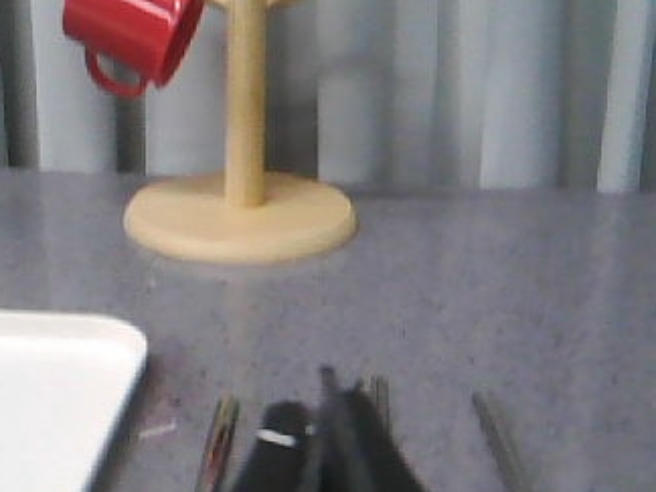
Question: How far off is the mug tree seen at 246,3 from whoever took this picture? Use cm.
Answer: 59.2 cm.

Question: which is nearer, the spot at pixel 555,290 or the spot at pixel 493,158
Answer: The spot at pixel 555,290.

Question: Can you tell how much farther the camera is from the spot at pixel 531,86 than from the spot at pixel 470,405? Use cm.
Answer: 26.9 cm.

